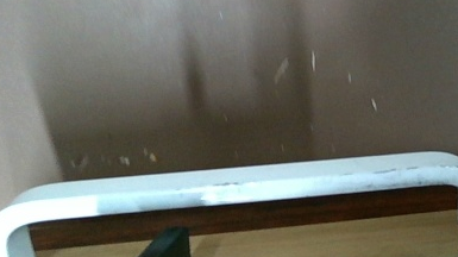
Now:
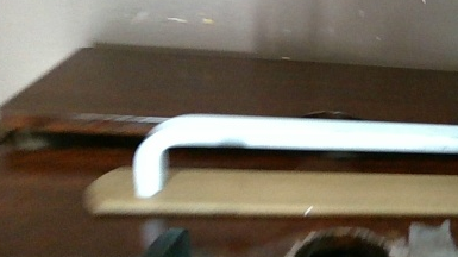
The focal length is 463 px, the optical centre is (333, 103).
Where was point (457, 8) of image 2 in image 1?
[413, 108]
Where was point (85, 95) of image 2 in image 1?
out of view
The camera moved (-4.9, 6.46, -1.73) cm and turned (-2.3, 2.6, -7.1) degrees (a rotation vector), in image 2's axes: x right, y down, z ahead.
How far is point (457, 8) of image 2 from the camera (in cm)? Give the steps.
Same point in image 1: (413, 108)
Lens distortion: small
Corrected for the turn = (413, 108) rotated by (2.3, -2.6, 7.1) degrees = (391, 98)
Disparity in y = 98 - 8 = 90 px
Pixels from centre = 98 - 103 = -5 px
Depth = (focal length * move down - pixels from centre * move ahead) / disparity = (463 * 6.46 - (-5) * (-1.73)) / 90 = (2990.98 - 8.65) / 90 = 2982.33 / 90 = 33.1 cm
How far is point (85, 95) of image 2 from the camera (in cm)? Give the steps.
Same point in image 1: out of view, so can't triangulate
Estimated depth ≈ 23.6 cm
